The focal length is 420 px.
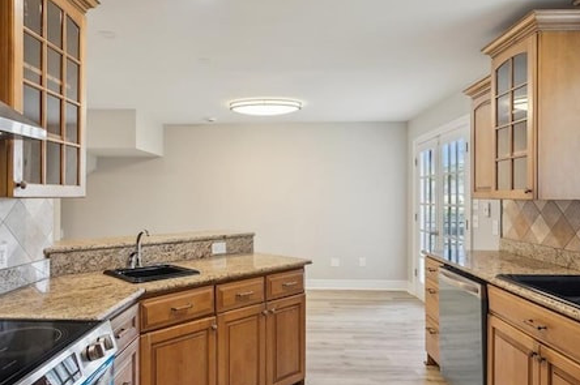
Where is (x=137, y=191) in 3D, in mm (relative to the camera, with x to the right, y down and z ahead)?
(-2328, -14, 6390)

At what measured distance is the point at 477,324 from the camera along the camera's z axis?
99.8 inches

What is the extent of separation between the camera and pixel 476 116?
3.63 meters

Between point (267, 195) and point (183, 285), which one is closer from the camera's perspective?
point (183, 285)

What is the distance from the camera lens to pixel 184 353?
7.29 feet

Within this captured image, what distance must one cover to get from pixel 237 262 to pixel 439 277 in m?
1.50

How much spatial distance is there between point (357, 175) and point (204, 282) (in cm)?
437

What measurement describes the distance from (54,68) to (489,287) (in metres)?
2.55

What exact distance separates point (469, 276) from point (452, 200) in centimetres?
236

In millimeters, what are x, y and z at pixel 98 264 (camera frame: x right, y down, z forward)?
(-1182, 445, 2552)

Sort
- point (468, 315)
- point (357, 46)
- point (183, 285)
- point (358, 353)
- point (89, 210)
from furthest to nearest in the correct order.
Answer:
1. point (89, 210)
2. point (358, 353)
3. point (357, 46)
4. point (468, 315)
5. point (183, 285)

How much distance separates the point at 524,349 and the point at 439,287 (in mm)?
1123

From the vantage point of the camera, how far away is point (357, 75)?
12.9ft

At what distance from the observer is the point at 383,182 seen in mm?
6372

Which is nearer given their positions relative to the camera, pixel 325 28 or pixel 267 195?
pixel 325 28

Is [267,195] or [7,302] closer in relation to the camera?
[7,302]

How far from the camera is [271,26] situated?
2821mm

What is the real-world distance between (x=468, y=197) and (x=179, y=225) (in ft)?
13.3

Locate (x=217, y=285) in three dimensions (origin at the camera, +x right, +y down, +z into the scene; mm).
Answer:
(-423, 540, 2428)

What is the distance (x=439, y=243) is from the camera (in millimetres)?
5240

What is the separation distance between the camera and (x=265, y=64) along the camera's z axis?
3.60 meters

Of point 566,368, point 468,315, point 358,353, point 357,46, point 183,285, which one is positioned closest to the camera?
point 566,368

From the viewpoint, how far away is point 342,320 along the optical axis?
477 cm
